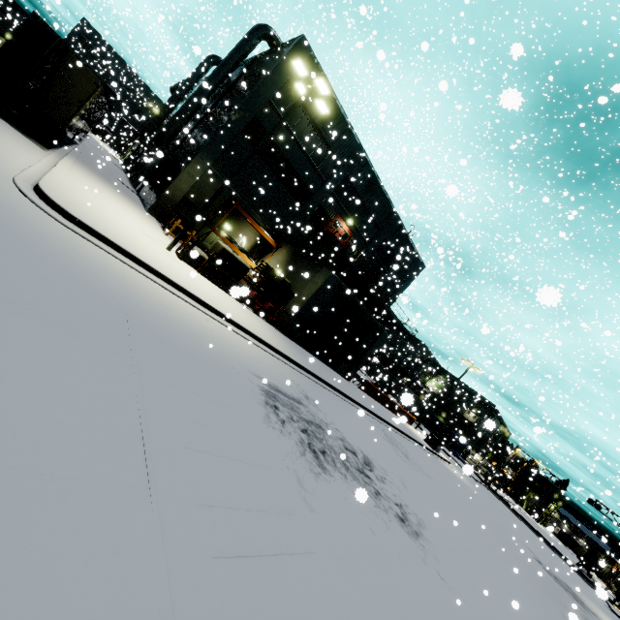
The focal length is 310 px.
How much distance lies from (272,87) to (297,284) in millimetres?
12742

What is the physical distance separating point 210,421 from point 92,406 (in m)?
1.96

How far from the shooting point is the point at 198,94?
22531mm

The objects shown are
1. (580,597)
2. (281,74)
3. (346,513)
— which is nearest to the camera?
(346,513)

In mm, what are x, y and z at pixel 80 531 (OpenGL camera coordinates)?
(-1799, -1738, -2434)

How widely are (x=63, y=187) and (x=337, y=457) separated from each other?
37.7 feet

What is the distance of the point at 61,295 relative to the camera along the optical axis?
499 cm

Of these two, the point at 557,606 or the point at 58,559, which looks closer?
the point at 58,559

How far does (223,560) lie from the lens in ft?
10.3

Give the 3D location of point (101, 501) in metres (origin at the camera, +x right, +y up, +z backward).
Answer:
(-1.84, -1.69, -2.74)

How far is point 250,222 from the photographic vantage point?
21391mm

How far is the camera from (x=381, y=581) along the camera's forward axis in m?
4.99

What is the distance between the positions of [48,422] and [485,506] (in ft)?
108

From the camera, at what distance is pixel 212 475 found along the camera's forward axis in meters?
4.09

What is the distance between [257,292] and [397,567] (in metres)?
13.3

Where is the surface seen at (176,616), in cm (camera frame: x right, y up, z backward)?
(-105, -241, -244)

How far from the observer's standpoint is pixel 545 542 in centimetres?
4300

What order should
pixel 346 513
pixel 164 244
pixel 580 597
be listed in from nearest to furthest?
pixel 346 513 < pixel 164 244 < pixel 580 597

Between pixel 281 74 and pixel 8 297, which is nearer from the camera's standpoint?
pixel 8 297

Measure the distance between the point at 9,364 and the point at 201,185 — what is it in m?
20.0

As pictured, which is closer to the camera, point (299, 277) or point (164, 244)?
point (164, 244)

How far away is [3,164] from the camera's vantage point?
816 centimetres

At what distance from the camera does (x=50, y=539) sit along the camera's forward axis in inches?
88.8
